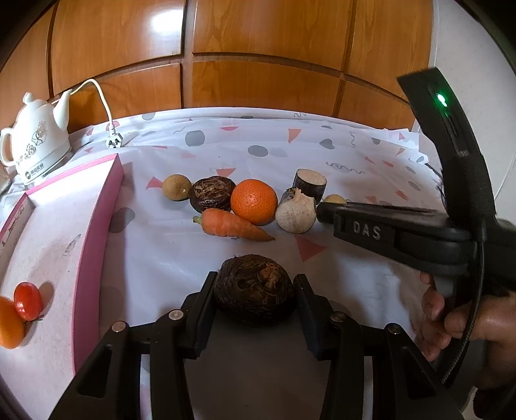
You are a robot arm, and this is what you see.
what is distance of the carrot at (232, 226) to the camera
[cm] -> around 14.6 centimeters
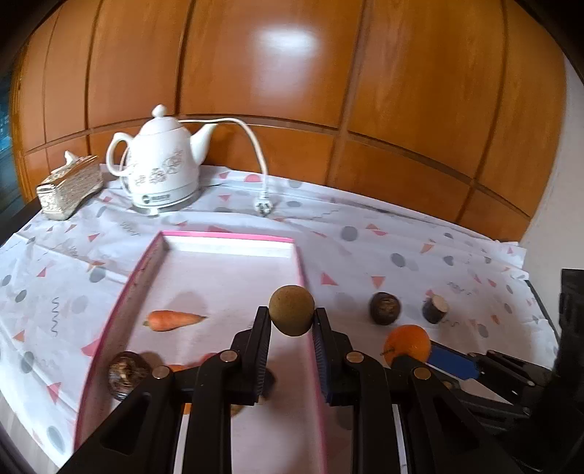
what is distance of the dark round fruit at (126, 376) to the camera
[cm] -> around 11.9 centimeters
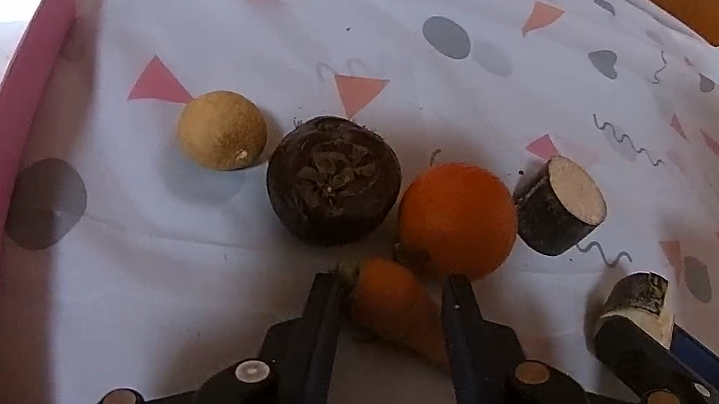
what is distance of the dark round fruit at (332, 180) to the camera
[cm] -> around 12.8 centimeters
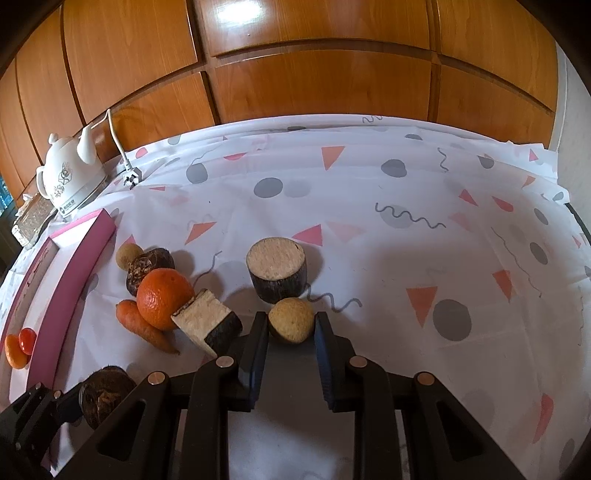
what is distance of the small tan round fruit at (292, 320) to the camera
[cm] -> around 10.9 centimeters
